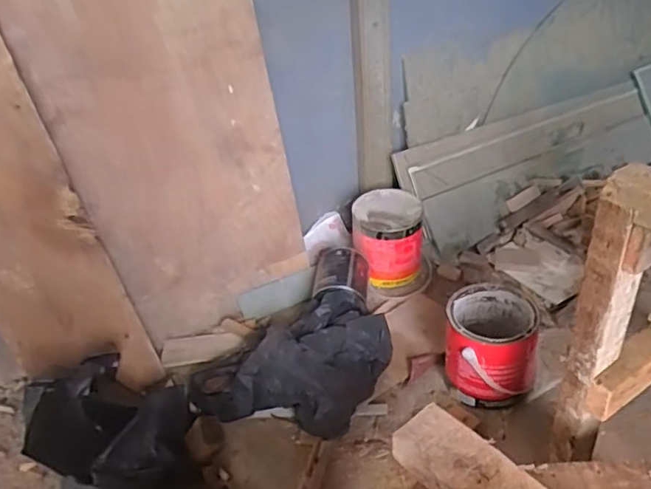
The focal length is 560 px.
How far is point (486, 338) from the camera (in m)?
0.89
